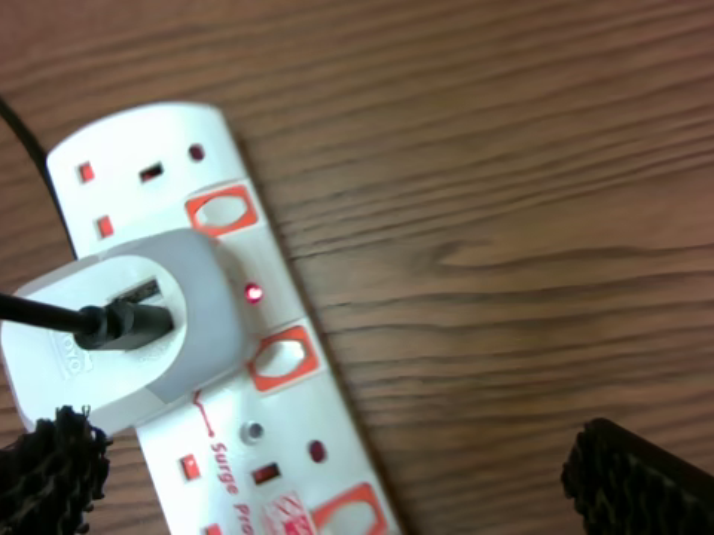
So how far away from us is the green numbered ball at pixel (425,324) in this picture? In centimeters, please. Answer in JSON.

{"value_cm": null}

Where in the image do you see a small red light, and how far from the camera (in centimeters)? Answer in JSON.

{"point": [255, 292], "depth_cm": 16.0}

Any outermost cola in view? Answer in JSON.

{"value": false}

